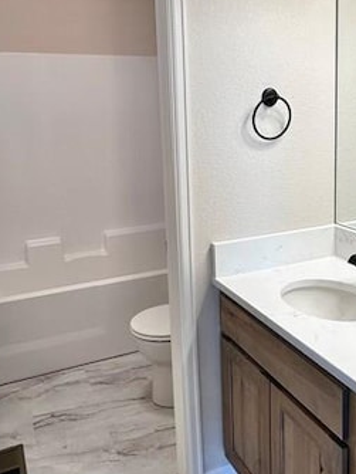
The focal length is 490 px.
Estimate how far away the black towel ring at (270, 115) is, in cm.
187.3
